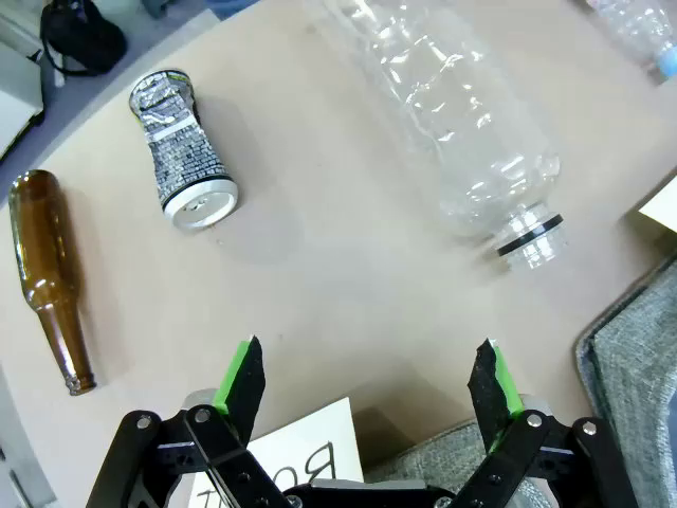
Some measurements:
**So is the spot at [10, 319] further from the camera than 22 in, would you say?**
No

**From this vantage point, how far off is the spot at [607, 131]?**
Looks like 0.222 m.

